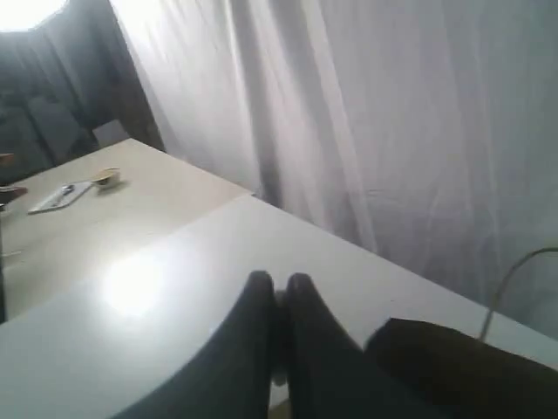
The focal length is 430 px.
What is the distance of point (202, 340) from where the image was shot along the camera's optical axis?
0.78 metres

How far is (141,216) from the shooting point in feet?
4.58

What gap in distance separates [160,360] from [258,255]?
12.27 inches

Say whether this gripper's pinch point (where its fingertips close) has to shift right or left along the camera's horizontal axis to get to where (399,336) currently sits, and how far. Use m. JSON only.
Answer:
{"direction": "right", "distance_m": 0.094}

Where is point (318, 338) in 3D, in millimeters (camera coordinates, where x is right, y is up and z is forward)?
(8, -28, 83)

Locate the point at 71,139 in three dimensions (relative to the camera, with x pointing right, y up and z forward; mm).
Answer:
(-1532, 384, 3205)

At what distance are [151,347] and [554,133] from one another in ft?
2.42

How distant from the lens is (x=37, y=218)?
1687 mm

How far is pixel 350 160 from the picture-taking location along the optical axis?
1007 mm

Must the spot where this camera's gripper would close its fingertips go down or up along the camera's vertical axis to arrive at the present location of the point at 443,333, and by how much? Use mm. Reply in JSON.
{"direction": "down", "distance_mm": 74}

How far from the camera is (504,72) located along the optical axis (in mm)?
597

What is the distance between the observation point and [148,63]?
7.558 ft

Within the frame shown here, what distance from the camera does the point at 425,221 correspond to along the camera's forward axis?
34.29 inches

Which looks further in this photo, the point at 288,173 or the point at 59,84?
the point at 59,84

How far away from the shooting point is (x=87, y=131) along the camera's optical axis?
324.4 cm

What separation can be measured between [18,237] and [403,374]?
1590 mm

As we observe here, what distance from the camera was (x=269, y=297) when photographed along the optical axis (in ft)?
0.33

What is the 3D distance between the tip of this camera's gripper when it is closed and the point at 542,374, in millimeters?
246

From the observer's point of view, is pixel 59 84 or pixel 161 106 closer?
pixel 161 106

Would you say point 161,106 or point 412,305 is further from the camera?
point 161,106

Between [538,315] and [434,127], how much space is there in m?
0.36

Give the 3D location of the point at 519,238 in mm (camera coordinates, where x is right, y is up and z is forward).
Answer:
(385, -76, 694)

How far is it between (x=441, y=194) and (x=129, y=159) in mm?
1674

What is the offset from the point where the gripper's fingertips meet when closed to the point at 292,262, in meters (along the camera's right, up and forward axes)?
(0.031, -0.120, 0.795)

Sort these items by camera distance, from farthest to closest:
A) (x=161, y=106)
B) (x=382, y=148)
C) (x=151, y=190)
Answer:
(x=161, y=106), (x=151, y=190), (x=382, y=148)

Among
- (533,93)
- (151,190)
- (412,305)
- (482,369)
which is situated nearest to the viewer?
(482,369)

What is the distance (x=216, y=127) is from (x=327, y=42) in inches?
36.42
